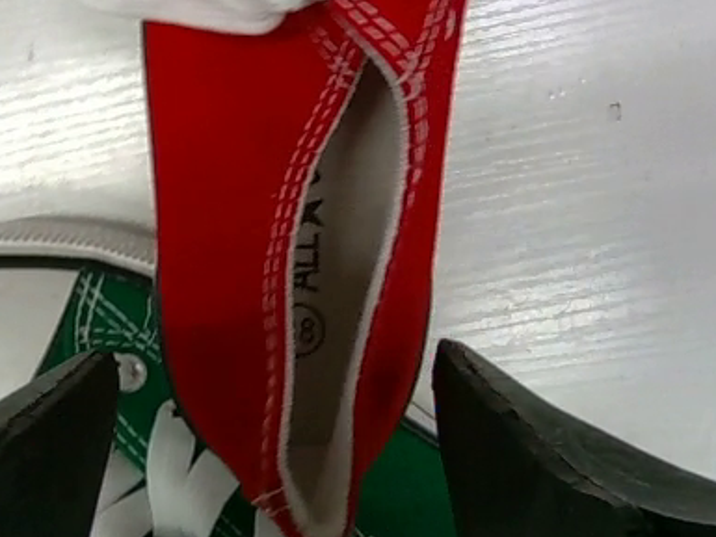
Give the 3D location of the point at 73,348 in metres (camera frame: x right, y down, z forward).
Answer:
(-0.071, 0.020, 0.177)

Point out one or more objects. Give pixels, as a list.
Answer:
- red shoe (231, 190)

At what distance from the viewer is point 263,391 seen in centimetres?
15.0

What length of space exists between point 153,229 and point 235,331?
0.244ft

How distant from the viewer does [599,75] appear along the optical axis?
8.32 inches

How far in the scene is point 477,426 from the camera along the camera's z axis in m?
0.116

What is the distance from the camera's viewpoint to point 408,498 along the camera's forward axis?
0.605 feet

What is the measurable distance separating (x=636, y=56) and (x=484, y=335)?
90mm

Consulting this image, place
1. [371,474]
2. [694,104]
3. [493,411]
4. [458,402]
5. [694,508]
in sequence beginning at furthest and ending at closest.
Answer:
[694,104] → [371,474] → [458,402] → [493,411] → [694,508]

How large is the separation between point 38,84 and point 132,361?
8.7cm

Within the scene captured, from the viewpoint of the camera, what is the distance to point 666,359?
0.752 ft

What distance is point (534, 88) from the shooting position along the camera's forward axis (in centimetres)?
21.1

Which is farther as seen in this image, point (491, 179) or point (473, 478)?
point (491, 179)

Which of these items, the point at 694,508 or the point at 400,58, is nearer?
the point at 694,508

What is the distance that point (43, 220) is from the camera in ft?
0.647

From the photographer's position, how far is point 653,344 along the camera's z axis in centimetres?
22.8

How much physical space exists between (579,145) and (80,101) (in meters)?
0.143

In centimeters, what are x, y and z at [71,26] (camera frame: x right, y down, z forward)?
(-8.1, -6.8, 20.1)
